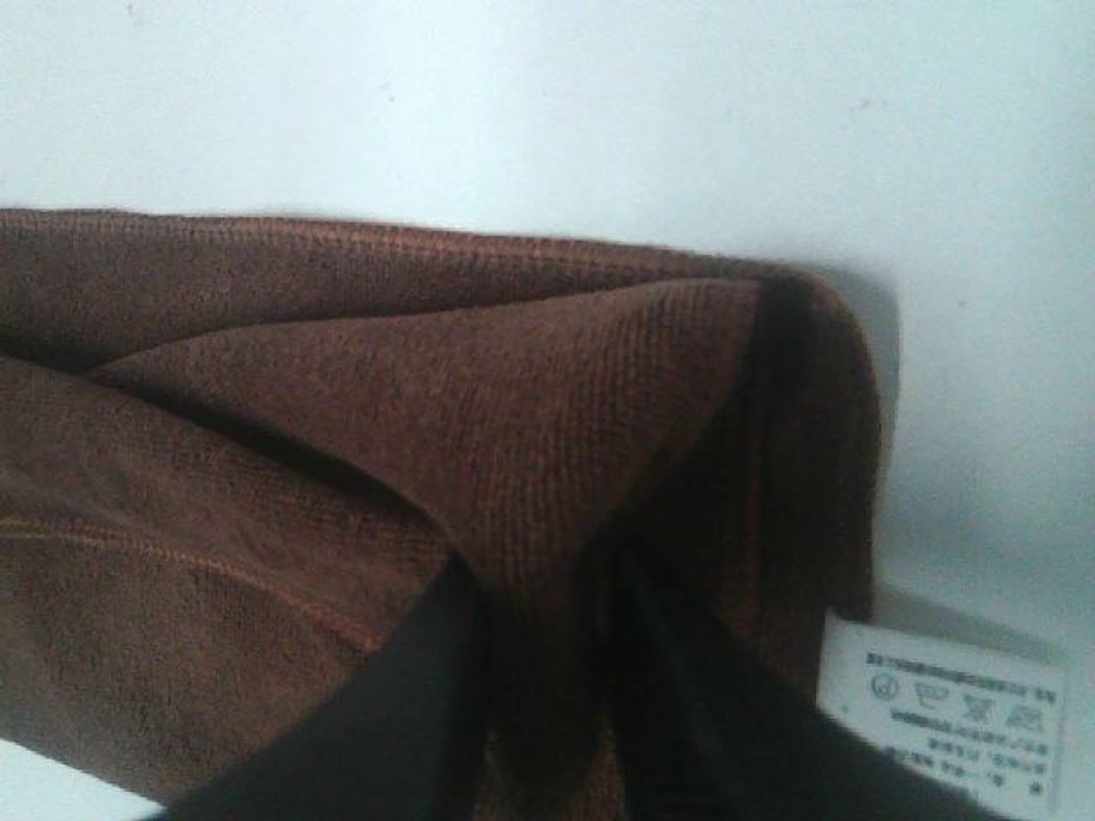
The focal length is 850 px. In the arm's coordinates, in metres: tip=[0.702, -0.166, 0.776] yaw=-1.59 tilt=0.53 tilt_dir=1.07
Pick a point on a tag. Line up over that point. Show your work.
Tag: at (941, 686)
Spot straight below the gripper: (641, 531)
Offset right in the image ≈ 0.050 m
Offset up in the image ≈ -0.017 m
Image right, in the arm's axes = (cos(yaw), sin(yaw)) = (cos(-1.59), sin(-1.59)) = (-0.019, -1.000)
Image up, in the arm's axes = (-sin(yaw), cos(yaw)) = (1.000, -0.019)
Move = offset right × image right + offset up × image up = 0.050 × (-0.019, -1.000) + (-0.017) × (1.000, -0.019) = (-0.018, -0.050) m
New position = tip + move = (0.702, -0.166) + (-0.018, -0.050) = (0.684, -0.216) m
Length of the move = √((-0.018)² + (-0.050)²) = 0.053 m
Already lined up (within 0.02 m)? 0.053 ≥ 0.02, so no
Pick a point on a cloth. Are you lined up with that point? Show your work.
Cloth: at (344, 413)
Spot straight below the gripper: (641, 531)
Offset right in the image ≈ -0.034 m
Offset up in the image ≈ 0.024 m
Image right, in the arm's axes = (cos(yaw), sin(yaw)) = (cos(-1.59), sin(-1.59)) = (-0.019, -1.000)
Image up, in the arm's axes = (-sin(yaw), cos(yaw)) = (1.000, -0.019)
Move = offset right × image right + offset up × image up = -0.034 × (-0.019, -1.000) + 0.024 × (1.000, -0.019) = (0.025, 0.034) m
New position = tip + move = (0.702, -0.166) + (0.025, 0.034) = (0.727, -0.132) m
Length of the move = √(0.025² + 0.034²) = 0.042 m
Lined up (within 0.02 m)? 0.042 ≥ 0.02, so no
